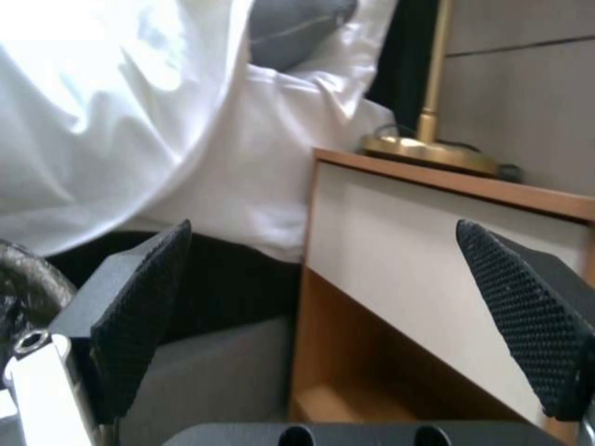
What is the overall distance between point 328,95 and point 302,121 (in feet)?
0.185

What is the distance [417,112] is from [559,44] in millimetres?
248

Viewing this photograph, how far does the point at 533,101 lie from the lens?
53.1 centimetres

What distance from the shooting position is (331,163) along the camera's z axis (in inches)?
18.60

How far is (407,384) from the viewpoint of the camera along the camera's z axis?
699 mm

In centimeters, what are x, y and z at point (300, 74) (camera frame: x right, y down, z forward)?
(0.5, -19.9, 53.3)

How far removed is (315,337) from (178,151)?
1.330 ft

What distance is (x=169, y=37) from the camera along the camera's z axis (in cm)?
30.8

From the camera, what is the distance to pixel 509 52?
55.8 cm

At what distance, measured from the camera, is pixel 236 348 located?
515mm

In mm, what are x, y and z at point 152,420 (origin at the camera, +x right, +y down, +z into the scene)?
(-211, 214, 434)

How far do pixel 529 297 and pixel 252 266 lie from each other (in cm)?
45.8

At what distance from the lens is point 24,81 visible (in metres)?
0.249

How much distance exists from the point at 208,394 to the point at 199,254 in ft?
0.584

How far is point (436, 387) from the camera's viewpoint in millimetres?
689

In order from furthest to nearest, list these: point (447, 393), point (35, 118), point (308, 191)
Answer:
point (447, 393), point (308, 191), point (35, 118)

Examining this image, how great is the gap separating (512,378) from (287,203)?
35.1 cm

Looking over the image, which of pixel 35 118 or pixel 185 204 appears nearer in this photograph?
pixel 35 118

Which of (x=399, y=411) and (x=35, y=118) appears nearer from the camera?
(x=35, y=118)

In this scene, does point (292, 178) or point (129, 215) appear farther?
point (292, 178)

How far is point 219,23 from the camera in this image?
0.338 metres

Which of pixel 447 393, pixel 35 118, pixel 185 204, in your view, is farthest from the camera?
pixel 447 393

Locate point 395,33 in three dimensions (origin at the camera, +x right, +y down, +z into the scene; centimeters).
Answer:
(21.6, -31.8, 66.7)
